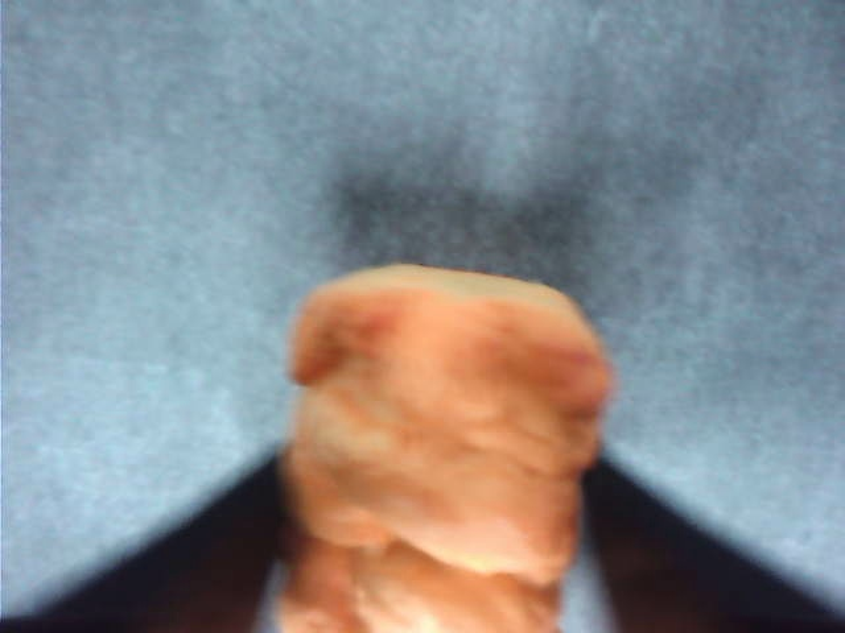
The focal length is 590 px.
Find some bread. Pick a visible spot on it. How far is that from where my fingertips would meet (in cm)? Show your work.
Where the fingertips would meet: at (437, 457), depth ≈ 12.3 cm
Bread: at (441, 449), depth ≈ 8.2 cm
Forward = object depth − fingertip depth = 8.2 − 12.3 = -4.1 cm
Right of the fingertips ≈ 0.0 cm
Down from the fingertips ≈ -1.1 cm
Straight-line distance = √(forward² + right² + down²) = √((-4.1)² + 0.0² + (-1.1)²) = 4.2 cm
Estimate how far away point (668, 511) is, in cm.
8.9
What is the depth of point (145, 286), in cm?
14.1
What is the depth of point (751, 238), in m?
0.12
